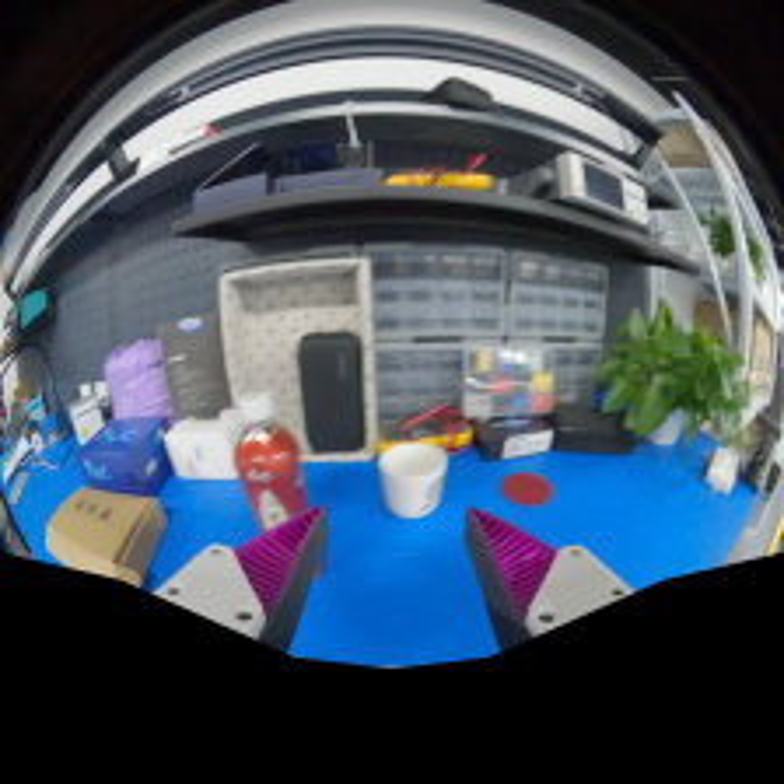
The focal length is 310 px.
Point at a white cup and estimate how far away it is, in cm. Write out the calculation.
Location: (421, 491)
Edge pixels: (383, 481), (442, 481)
Apparent size = 442 - 383 = 59 px
Actual size ≈ 7.7 cm
Distance = focal length · actual size / apparent size = 310 · 7.7 / 59 = 40.5 cm
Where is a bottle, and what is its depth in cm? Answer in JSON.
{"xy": [267, 456], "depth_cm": 24.3}
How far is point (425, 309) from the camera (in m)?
0.566
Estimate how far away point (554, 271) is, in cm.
55.2
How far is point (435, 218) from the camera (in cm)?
60.7
